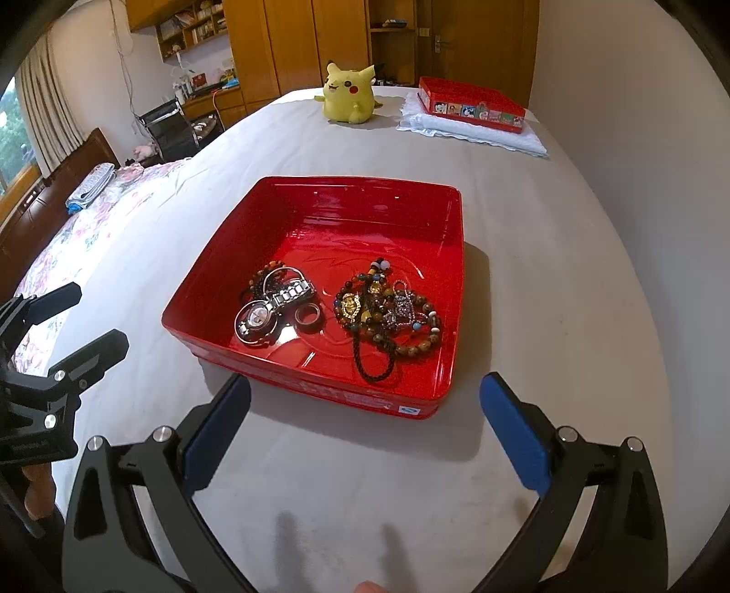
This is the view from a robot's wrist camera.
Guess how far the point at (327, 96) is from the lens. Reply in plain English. The camera is separated from the point at (327, 96) by 0.519 meters.
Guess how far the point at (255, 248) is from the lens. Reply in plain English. The camera is separated from the point at (255, 248) by 0.323 meters.
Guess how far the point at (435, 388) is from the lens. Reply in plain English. The camera is separated from the point at (435, 388) by 0.227 meters.
